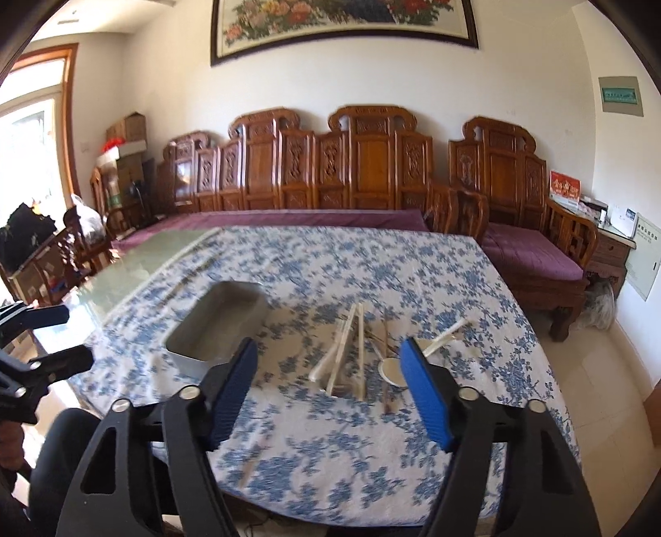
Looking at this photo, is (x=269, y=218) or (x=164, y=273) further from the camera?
(x=269, y=218)

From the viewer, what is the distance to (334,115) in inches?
50.75

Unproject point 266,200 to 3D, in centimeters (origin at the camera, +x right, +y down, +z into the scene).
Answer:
(-40.4, -50.7, 155.1)

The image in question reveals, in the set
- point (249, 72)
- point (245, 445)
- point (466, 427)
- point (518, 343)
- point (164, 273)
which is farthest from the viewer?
point (249, 72)

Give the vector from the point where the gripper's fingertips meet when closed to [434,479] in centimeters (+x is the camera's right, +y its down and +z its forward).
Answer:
(11.8, 19.1, 7.4)

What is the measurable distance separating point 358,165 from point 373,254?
0.902 m

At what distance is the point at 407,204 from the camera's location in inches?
54.12

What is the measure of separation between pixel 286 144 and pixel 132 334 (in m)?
1.387

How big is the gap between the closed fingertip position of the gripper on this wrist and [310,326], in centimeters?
32.7

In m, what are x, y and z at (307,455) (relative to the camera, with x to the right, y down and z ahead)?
(-0.026, 0.208, 0.248)

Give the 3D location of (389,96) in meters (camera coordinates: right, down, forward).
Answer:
(0.357, -1.078, 1.195)

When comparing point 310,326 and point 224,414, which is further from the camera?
point 310,326

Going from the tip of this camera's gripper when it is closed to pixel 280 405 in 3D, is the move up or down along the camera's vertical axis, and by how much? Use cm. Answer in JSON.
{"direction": "down", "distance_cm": 13.4}

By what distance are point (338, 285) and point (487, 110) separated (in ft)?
4.872

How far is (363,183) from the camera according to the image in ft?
4.567

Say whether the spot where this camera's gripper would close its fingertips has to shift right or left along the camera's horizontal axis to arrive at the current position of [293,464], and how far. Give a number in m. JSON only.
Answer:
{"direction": "left", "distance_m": 0.043}

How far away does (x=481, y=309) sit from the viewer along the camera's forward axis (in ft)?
1.505

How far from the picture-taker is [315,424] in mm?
286

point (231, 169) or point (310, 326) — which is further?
point (231, 169)

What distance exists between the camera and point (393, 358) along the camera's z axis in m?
0.371

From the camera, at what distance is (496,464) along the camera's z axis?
0.197 m

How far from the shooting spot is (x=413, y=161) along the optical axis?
50.67 inches

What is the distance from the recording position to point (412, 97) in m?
1.162

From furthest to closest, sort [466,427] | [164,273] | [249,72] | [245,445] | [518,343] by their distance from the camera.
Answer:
[249,72]
[164,273]
[518,343]
[245,445]
[466,427]

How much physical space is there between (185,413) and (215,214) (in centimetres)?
174.7

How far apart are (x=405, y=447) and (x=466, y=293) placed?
0.380 meters

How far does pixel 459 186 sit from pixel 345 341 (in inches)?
50.42
